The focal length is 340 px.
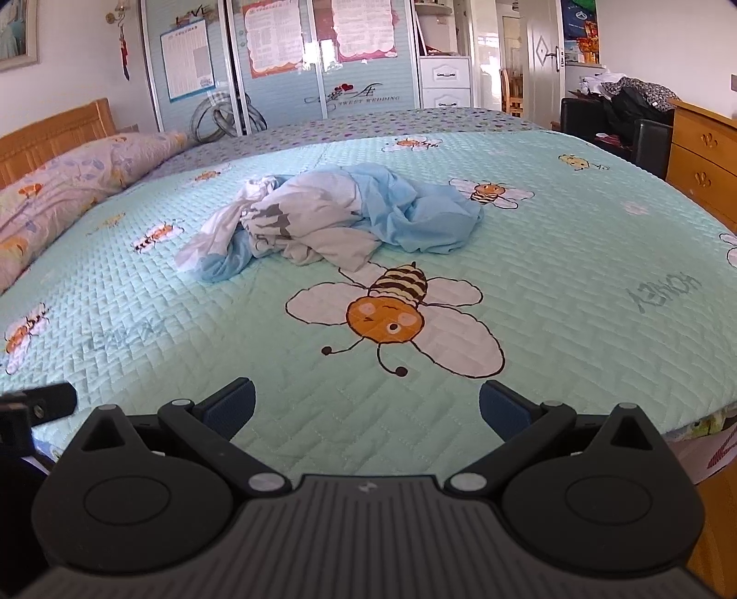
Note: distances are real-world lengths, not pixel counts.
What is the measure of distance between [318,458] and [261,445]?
0.040 meters

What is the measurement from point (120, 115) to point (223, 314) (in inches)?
99.27

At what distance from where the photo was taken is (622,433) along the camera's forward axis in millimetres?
68

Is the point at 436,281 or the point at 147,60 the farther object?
the point at 147,60

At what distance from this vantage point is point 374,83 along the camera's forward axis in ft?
7.151

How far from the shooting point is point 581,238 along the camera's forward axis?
361 mm

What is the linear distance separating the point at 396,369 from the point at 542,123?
3.089 metres

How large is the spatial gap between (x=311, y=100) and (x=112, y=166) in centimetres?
167.9

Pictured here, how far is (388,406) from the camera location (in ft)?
0.709

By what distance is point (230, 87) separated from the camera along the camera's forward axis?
2.118 metres

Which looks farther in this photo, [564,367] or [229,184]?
[229,184]

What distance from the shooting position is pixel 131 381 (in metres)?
0.249

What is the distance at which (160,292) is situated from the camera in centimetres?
36.9

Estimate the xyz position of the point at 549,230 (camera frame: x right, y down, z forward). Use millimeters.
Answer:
(226, -88, 386)

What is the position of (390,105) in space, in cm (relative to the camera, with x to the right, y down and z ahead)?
(15.1, -145.6, 228.6)

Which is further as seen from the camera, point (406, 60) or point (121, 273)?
point (406, 60)

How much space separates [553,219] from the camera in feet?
1.343

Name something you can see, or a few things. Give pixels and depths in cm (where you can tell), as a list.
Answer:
- mint bee-print bedspread (576,258): 32.8 cm
- wooden dresser (700,157)
- folded floral quilt (69,184)
